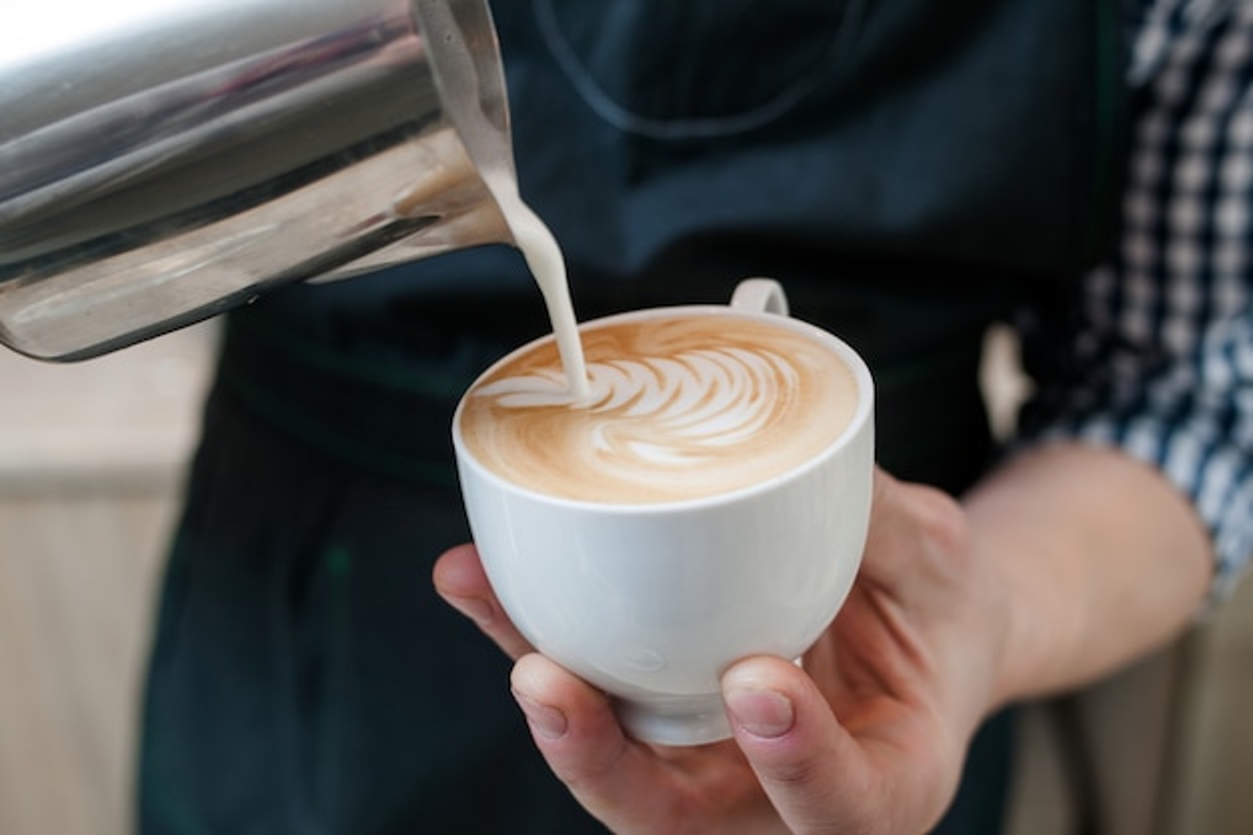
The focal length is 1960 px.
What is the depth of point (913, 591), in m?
0.517
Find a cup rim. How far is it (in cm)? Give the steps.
Pixel: (697, 501)
Endpoints: (457, 453), (873, 385)
Span in pixels = sqrt((873 - 457)^2 + (453 - 385)^2) = 422 px
Actual span ≈ 9.6 cm
Depth = focal length * actual span / span in pixels = 1960 * 9.6 / 422 = 44.6 cm
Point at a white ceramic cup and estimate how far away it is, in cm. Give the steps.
Pixel: (681, 563)
Endpoints: (529, 639), (873, 459)
Span in pixels = sqrt((873 - 529)^2 + (639 - 459)^2) = 388 px
Actual span ≈ 8.6 cm
Depth = focal length * actual span / span in pixels = 1960 * 8.6 / 388 = 43.4 cm
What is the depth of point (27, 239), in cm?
41.1
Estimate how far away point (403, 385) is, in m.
0.609
